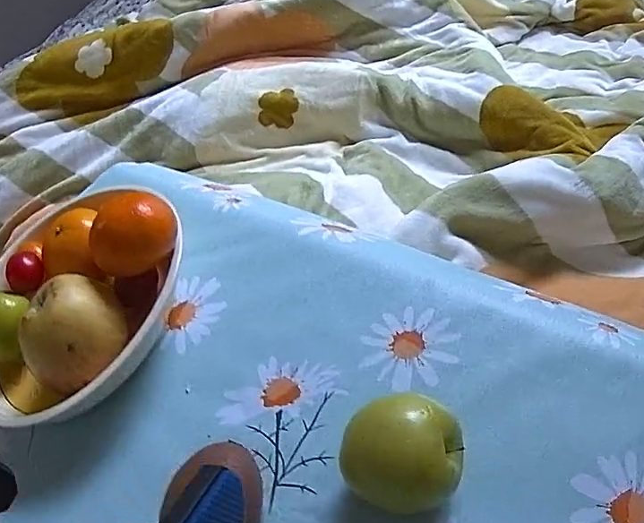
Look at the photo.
> How far does the green apple at x=401, y=450 lie from the point of view of this shot in inches? Format: JSON
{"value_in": 8.3}
> What's the front-to-back distance from the spot at x=192, y=403 to the spot at x=609, y=49, relative to the camera in inches? Format: JSON
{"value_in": 19.5}
> Can you tell how far the spot at x=505, y=129 is from the camera in inches? Format: JSON
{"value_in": 25.6}
> Can you measure the green apple at x=401, y=450 to the spot at x=505, y=129 in inches? Format: JSON
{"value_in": 21.2}
> Can you tell how far the spot at x=176, y=363 is from the camera in inches? Format: JSON
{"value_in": 13.1}
> What depth does the camera see the spot at x=55, y=375 at in inches? Format: JSON
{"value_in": 11.6}
> Give the depth of the spot at x=242, y=345 relative to the camera. Measure in inches. Format: JSON
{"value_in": 13.0}
> How far does the camera sit from the spot at x=184, y=215 in inches? Format: JSON
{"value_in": 16.9}
